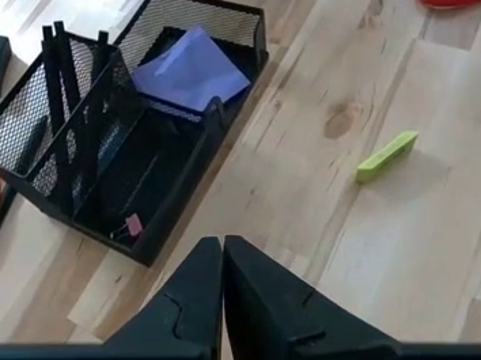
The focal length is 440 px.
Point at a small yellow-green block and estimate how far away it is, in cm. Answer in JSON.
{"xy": [400, 146], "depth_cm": 30.1}
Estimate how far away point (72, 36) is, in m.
0.287
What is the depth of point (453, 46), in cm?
34.7
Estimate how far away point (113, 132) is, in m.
0.330
